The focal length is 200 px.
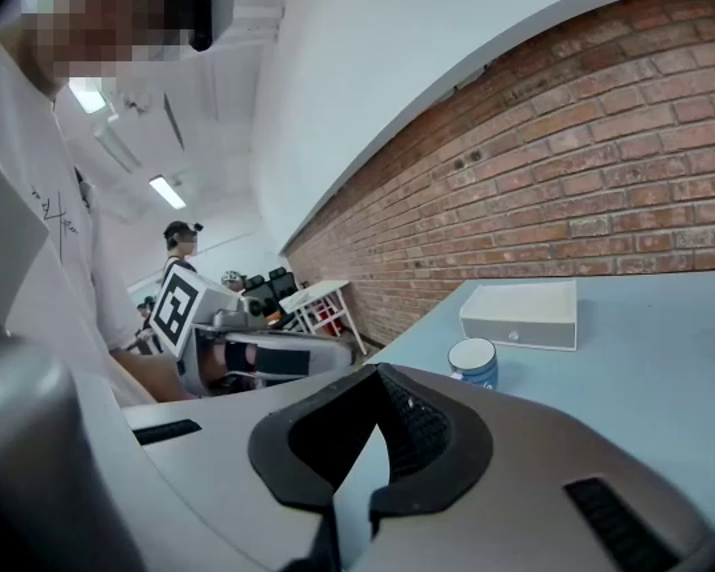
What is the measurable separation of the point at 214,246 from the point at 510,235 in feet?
15.63

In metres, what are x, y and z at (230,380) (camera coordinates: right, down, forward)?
(-0.113, 0.085, 0.160)

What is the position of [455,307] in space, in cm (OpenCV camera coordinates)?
(31.5, 7.4, 60.9)

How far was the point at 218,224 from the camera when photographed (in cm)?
371.6

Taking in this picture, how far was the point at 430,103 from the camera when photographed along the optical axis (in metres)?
0.47

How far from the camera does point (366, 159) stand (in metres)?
0.84

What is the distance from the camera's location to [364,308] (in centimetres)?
179.9

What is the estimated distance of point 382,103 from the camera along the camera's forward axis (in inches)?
21.13

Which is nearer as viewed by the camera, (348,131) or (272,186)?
(348,131)

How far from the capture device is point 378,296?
1.48 metres

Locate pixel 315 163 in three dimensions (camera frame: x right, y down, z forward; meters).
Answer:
(-0.276, -0.759, 1.122)

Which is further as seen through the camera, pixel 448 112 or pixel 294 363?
pixel 448 112

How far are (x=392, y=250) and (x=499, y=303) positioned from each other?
75.5 centimetres

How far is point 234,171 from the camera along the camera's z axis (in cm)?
313.5

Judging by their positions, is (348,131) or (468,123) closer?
(468,123)

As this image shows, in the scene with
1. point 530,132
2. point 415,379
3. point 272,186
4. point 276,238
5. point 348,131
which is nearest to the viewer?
point 415,379

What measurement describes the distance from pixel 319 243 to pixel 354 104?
4.876 ft

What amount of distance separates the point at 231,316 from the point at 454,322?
0.54m

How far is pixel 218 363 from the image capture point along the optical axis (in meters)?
0.15

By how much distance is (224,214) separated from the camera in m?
3.73

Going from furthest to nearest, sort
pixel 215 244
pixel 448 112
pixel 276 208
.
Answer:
pixel 215 244, pixel 276 208, pixel 448 112

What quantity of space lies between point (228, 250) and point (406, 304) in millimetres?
4032

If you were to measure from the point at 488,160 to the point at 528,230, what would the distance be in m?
0.25
